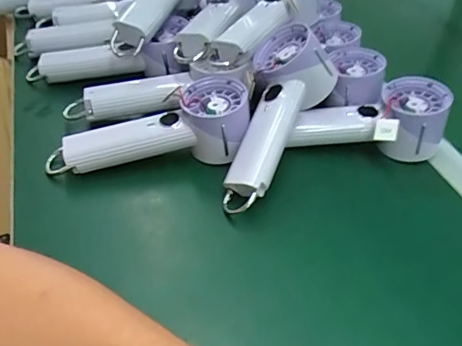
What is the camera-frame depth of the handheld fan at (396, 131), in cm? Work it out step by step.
Opposite edges: (297, 117), (443, 136)
True size across the view ≈ 14.2 cm
Size in pixels = √((443 − 297)² + (136 − 117)²) = 147 px
Focal length ≈ 450 px
Distance from the camera = focal length × true size / size in pixels = 450 × 14.2 / 147 = 43.5 cm
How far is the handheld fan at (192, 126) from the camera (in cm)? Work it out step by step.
Opposite edges: (63, 137), (249, 124)
True size across the view ≈ 17.6 cm
Size in pixels = √((249 − 63)² + (137 − 124)²) = 186 px
Distance from the camera = focal length × true size / size in pixels = 450 × 17.6 / 186 = 42.6 cm
